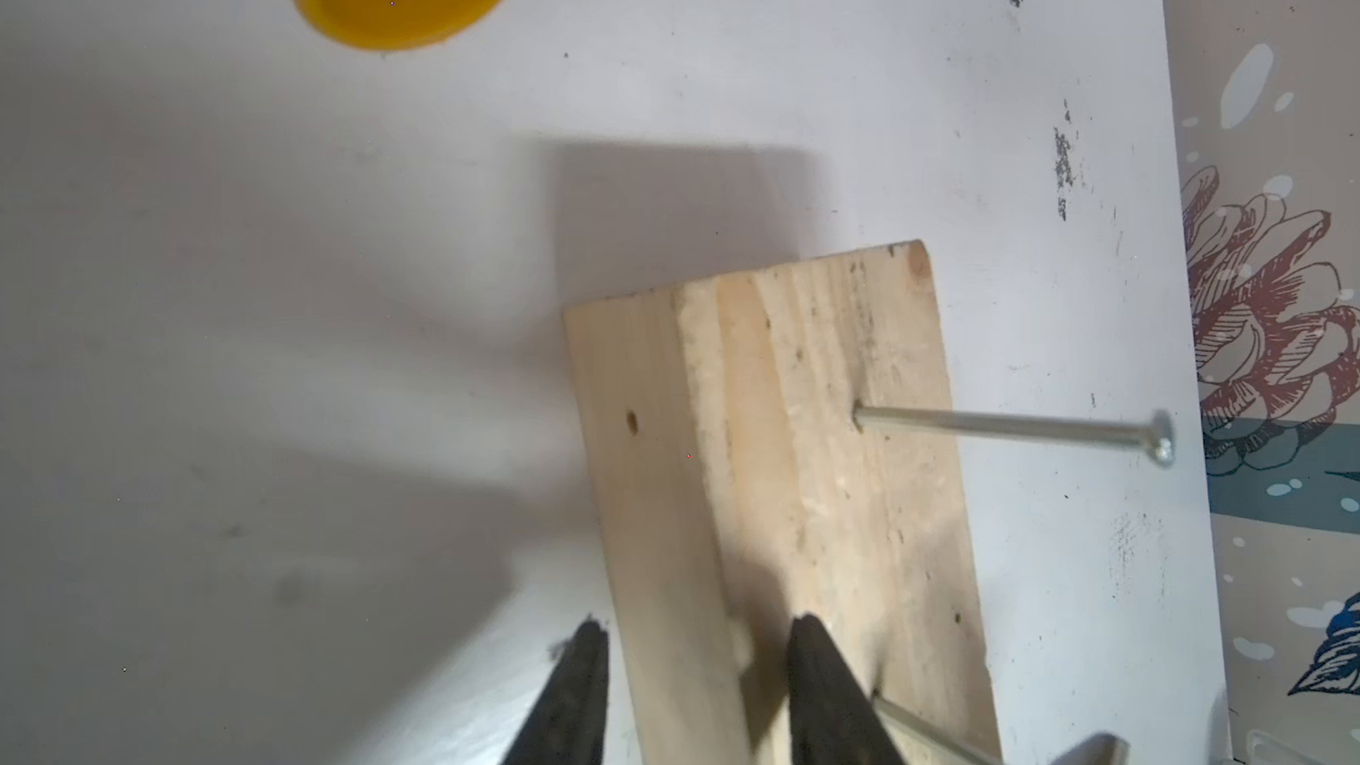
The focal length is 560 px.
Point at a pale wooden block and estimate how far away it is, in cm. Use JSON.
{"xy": [797, 442], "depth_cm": 10.1}
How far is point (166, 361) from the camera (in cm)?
7.8
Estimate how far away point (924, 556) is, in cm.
12.3
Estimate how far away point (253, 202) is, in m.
0.085
